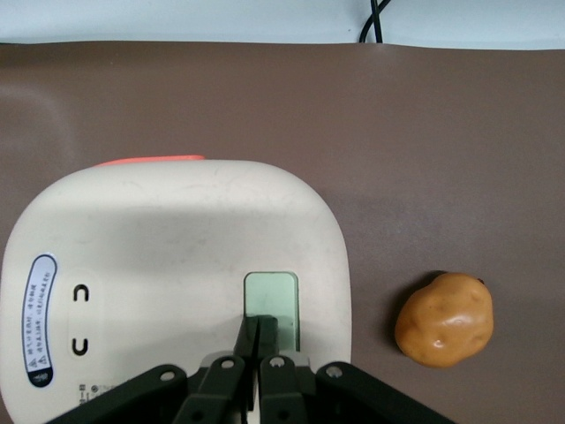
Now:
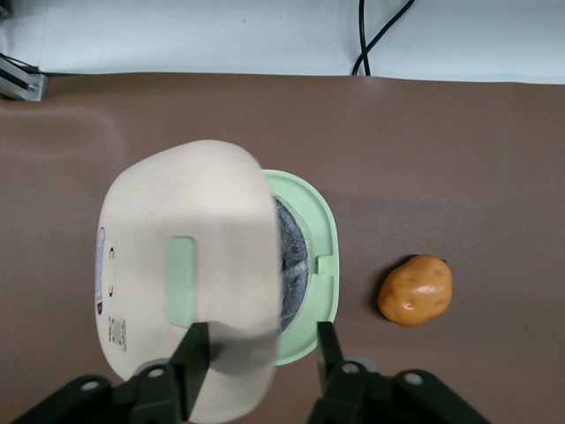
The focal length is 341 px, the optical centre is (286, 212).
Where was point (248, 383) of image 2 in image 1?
out of view
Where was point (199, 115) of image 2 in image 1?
[165, 94]
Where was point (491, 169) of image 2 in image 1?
[536, 161]
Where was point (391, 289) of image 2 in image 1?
[414, 320]
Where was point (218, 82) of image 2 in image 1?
[189, 53]
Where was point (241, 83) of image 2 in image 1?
[218, 54]
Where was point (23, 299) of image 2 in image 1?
out of view
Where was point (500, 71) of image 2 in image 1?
[547, 36]
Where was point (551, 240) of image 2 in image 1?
out of view
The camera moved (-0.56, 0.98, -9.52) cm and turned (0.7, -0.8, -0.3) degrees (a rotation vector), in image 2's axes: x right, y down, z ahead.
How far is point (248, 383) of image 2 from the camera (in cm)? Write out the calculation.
In image 1: out of view, so can't triangulate
Depth by eye ≈ 14.8 cm
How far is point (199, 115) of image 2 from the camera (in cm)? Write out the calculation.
In image 1: (165, 94)
Lens distortion: small
Without the rotation = (165, 94) rotated by (-0.7, 0.8, 0.3) degrees = (171, 99)
Shift in x = 171 - 199 = -28 px
Pixels from centre = 171 - 286 = -115 px
Depth = (focal length × move right - pixels from centre × move ahead) / shift = (341 × (-0.56) - (-115) × (-9.52)) / (-28) = (-190.96 - 1094.8) / (-28) = -1285.76 / (-28) = 45.9 cm
